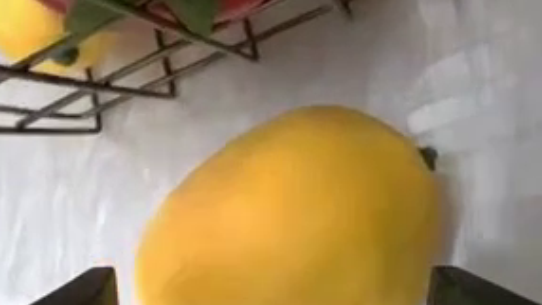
Guess how far pixel (389, 38) is from the lens. (Unit: inches)
5.9
the depth at pixel (192, 93), in inches?
6.5
How far is the lemon near (290, 247) from where the picture was taken, in inches?
4.2
How much distance separates the camera from pixel (131, 224), in inches?
6.6
Pixel (453, 127) is how far from the camera, in inches?
5.6
Depth to pixel (309, 251), please. (Unit: inches)
4.2
camera distance: pixel (328, 53) less than pixel (398, 213)?
no
Determine the distance from pixel (192, 93) to the lemon near (290, 247). (Unit: inches)
2.8
